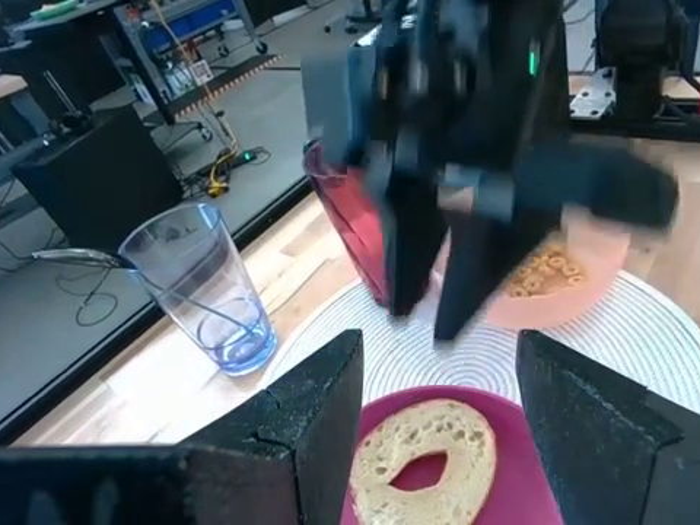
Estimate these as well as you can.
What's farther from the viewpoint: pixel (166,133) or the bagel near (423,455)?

pixel (166,133)

